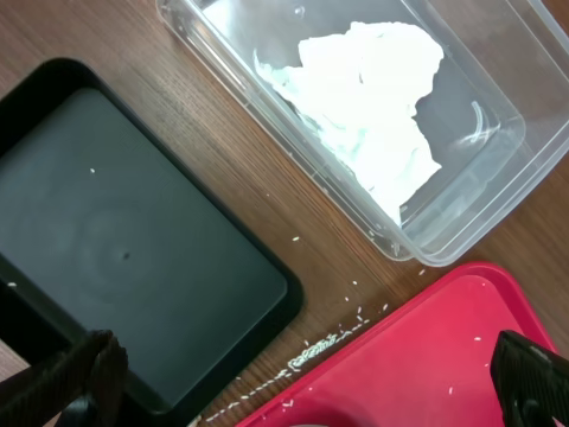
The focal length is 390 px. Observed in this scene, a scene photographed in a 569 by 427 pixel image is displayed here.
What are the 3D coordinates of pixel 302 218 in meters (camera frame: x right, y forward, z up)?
(0.017, 0.346, -0.005)

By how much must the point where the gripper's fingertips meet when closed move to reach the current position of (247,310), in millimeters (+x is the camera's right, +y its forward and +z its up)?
(-38, 247, -51)

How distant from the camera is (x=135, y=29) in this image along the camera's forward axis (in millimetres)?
331

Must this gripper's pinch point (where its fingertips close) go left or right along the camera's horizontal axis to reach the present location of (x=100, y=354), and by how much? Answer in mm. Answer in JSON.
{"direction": "left", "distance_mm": 46}

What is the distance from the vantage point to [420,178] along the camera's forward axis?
34.2 cm

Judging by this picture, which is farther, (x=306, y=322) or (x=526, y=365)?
(x=306, y=322)

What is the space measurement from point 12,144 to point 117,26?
129 mm

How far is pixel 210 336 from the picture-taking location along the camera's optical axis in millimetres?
340

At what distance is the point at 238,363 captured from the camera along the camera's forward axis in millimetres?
336

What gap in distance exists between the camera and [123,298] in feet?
1.097

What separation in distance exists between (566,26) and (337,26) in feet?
0.771

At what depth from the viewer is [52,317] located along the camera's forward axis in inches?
13.02

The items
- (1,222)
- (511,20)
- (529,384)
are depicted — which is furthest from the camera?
(1,222)

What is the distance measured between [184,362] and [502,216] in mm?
281

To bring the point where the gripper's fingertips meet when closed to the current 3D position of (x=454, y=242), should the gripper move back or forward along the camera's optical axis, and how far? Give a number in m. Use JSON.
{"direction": "forward", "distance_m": 0.164}

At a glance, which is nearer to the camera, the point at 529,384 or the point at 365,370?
the point at 529,384

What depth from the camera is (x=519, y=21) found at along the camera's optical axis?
0.878 feet

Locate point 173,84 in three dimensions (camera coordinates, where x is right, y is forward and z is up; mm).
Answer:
(-94, 335, 110)

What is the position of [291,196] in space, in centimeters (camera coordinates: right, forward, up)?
(0.6, 34.5, 1.5)

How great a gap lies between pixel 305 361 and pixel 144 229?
184 millimetres

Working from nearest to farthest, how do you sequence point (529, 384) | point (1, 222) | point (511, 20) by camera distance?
point (529, 384)
point (511, 20)
point (1, 222)

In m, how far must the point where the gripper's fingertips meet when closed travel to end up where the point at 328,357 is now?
0.276

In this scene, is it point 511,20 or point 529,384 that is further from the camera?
point 511,20

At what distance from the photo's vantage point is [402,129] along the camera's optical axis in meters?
0.331

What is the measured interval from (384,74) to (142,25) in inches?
8.28

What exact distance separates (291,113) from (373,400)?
270 millimetres

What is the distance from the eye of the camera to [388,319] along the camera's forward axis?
35.1cm
